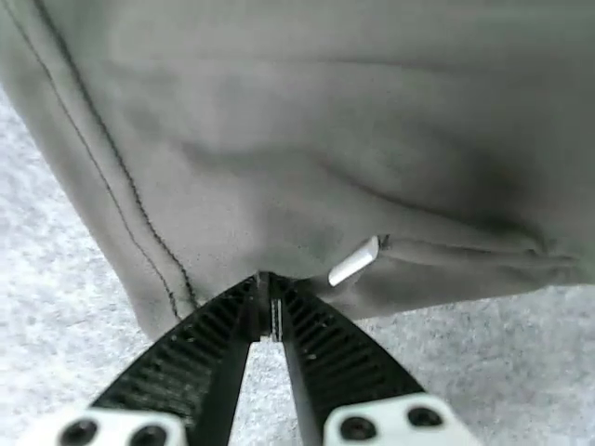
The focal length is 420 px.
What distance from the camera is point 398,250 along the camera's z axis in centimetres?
14.3

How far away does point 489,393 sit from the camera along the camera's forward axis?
0.184 metres

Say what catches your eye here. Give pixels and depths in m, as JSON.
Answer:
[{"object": "little white tag", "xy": [353, 263], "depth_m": 0.143}]

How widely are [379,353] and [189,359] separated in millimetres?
42

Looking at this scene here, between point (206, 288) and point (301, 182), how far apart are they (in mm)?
51

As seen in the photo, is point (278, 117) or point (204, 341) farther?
point (278, 117)

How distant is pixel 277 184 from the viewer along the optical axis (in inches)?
5.49

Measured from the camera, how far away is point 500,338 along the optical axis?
0.172 metres

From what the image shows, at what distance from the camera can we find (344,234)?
143 mm

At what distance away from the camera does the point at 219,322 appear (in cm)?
10.6

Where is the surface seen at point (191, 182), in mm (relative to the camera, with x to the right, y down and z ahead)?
(-31, -12, 139)

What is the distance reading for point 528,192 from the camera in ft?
0.452

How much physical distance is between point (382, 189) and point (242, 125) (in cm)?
5.0

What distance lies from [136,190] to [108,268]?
0.122ft

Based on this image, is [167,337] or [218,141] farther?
[218,141]

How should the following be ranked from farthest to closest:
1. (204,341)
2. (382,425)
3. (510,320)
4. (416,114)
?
(510,320)
(416,114)
(204,341)
(382,425)

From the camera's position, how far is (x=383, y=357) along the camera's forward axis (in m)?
0.092

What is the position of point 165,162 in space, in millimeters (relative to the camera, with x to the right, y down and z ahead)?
(-39, -18, 137)
